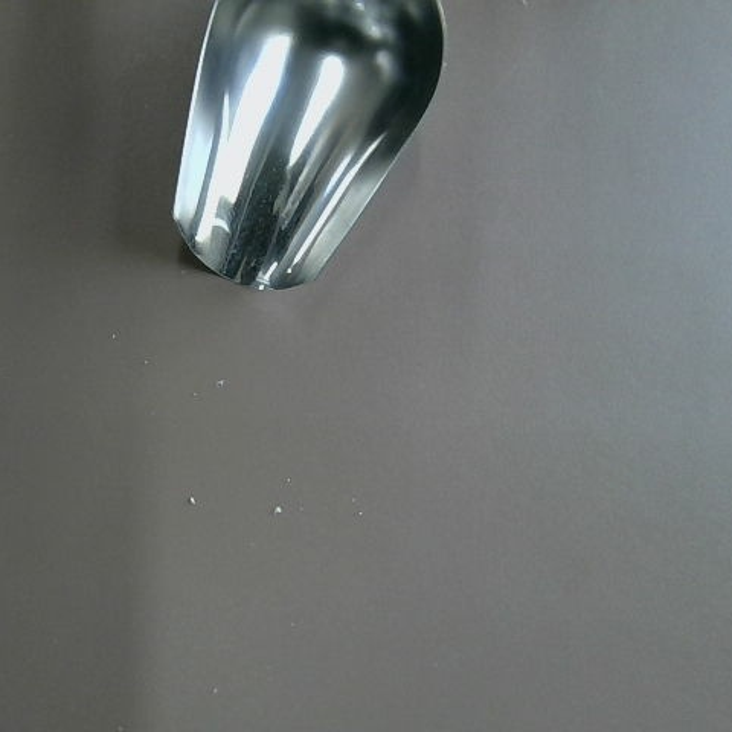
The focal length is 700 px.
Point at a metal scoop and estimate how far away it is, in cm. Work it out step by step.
Pixel: (313, 92)
Opposite edges: (189, 115), (396, 153)
Size in pixels = √((396 - 189)² + (153 - 115)²) = 210 px
True size ≈ 9.3 cm
Depth = focal length · true size / size in pixels = 700 · 9.3 / 210 = 31.0 cm
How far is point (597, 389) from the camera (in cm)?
33.6
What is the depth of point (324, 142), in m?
0.31
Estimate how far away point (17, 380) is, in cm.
32.3
